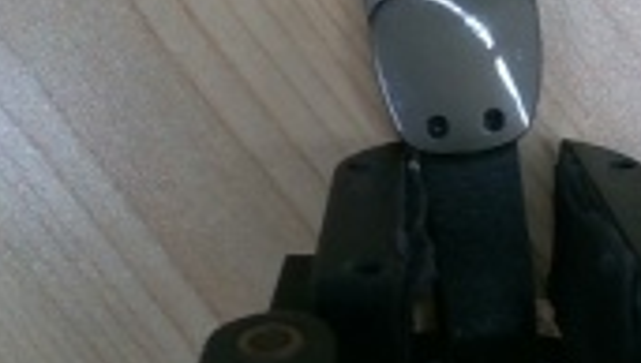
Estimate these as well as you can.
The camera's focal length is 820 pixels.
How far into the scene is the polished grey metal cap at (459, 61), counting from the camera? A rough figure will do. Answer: Roughly 8 cm
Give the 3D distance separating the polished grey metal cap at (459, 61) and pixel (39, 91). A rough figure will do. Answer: Roughly 6 cm
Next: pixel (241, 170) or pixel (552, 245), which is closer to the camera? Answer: Pixel (552, 245)
